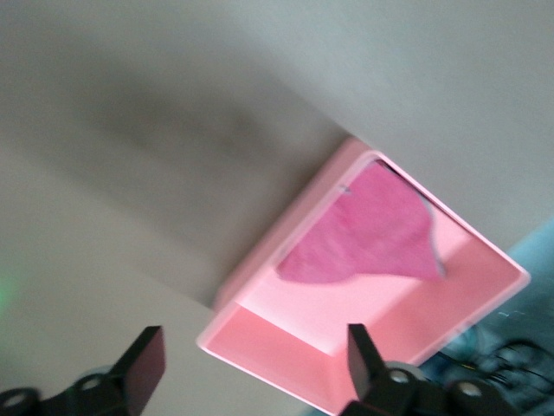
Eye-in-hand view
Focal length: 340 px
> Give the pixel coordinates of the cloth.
(x=369, y=230)
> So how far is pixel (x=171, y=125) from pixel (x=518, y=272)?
approx. 17.1 in
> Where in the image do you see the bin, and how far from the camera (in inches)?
(x=260, y=260), 15.6 in
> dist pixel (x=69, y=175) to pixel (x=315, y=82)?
approx. 13.1 in
